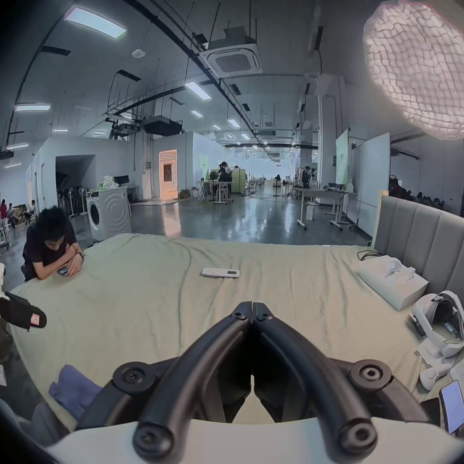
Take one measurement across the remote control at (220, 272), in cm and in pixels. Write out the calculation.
Actual size ≈ 16.0 cm
Edge pixels: (202, 271), (239, 274)
Size in pixels = sqrt((239 - 202)^2 + (274 - 271)^2) = 37 px
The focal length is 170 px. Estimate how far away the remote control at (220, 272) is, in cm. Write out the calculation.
Depth = focal length * actual size / size in pixels = 170 * 16.0 / 37 = 73.5 cm
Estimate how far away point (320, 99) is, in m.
4.58
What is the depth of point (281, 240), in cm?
254.6
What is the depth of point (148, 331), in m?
0.38
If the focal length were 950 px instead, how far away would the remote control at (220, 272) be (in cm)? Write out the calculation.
Depth = focal length * actual size / size in pixels = 950 * 16.0 / 37 = 410.8 cm
